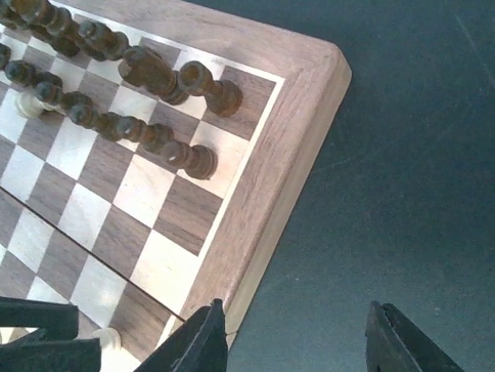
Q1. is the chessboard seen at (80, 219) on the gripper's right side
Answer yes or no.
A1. No.

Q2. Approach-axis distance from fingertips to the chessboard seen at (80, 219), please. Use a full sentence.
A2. The approach-axis offset between the TCP and the chessboard seen at (80, 219) is 11.5 cm.

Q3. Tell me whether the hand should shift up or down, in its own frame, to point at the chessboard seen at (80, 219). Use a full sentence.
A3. In the gripper's own frame, the vertical direction toward the chessboard seen at (80, 219) is down.

